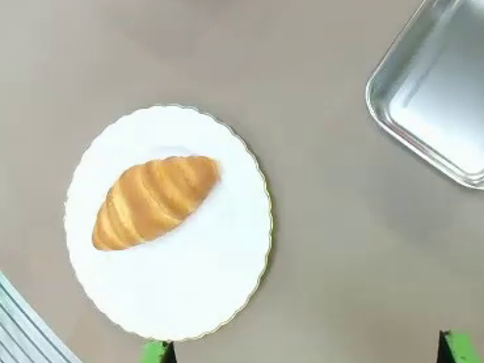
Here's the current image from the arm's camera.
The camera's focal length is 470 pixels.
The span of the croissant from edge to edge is 0.064 m.
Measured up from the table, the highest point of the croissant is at 0.030 m.
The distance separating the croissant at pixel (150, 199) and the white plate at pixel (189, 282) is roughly 0.082 m.
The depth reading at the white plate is 0.419 m.
